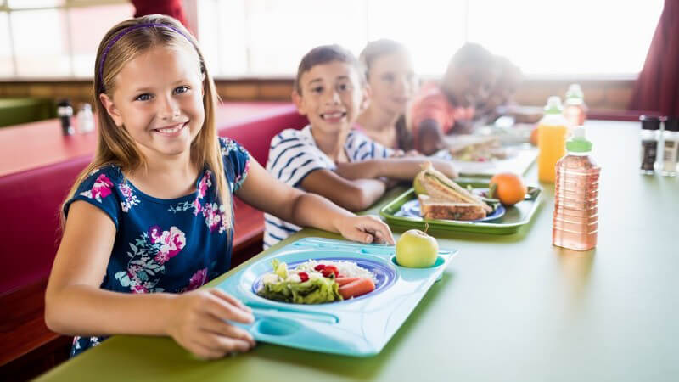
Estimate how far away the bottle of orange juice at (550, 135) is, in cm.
164.8
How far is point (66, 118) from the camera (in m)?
2.768
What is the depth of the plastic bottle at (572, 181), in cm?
108.8
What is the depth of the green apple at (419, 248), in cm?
94.9
